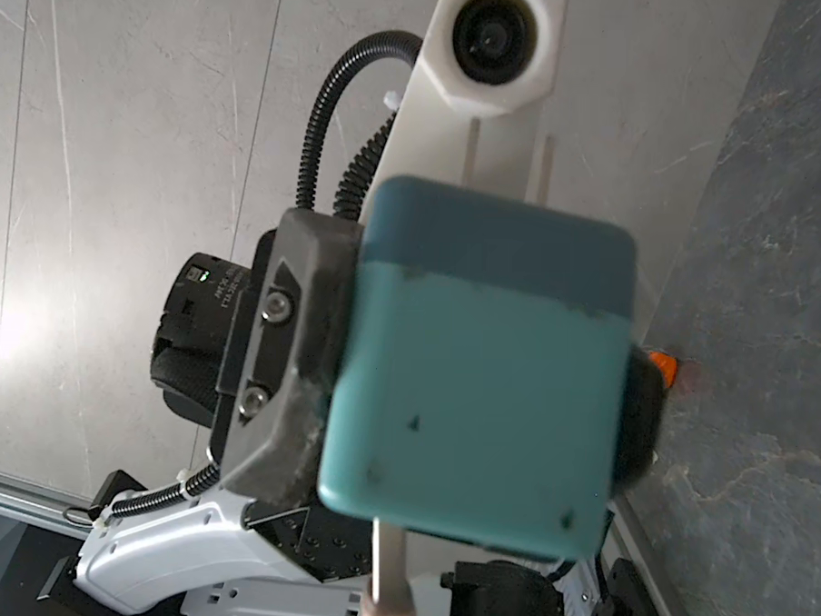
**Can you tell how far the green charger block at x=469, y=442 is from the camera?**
8.0 cm

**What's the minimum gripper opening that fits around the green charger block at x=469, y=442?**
3.7 cm

